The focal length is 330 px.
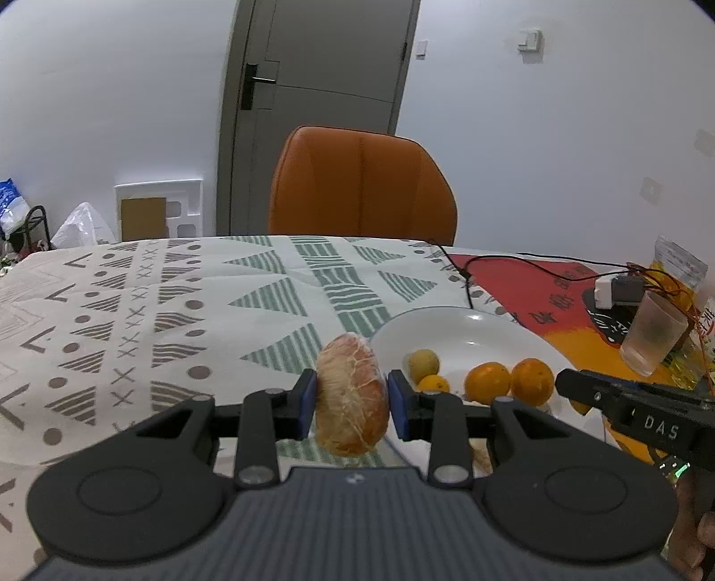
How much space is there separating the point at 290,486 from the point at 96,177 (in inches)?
70.51

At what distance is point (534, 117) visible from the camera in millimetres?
809

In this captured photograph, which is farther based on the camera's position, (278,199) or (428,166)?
(428,166)

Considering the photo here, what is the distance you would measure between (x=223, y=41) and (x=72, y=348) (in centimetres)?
152.9

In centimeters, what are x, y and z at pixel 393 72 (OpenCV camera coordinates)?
(20.3, -116.8, 142.1)

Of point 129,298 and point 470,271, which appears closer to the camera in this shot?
point 129,298

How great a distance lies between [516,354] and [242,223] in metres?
1.561

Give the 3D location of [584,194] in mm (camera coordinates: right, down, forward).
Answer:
(618, -279, 704)

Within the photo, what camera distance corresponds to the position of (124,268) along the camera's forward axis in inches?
13.26

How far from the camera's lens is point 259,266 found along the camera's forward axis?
0.384 m

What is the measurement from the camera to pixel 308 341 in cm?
29.0

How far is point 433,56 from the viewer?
1.211 m

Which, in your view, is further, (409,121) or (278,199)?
(409,121)

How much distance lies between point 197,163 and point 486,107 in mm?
1286

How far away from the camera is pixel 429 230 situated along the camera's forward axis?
80.9 cm

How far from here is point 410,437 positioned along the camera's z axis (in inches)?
3.90

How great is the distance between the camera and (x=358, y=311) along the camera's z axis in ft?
1.127

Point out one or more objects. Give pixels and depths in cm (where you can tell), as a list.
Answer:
- orange chair (361,178): 75.5 cm
- rack (28,223)
- white plate (451,324): 30.0 cm
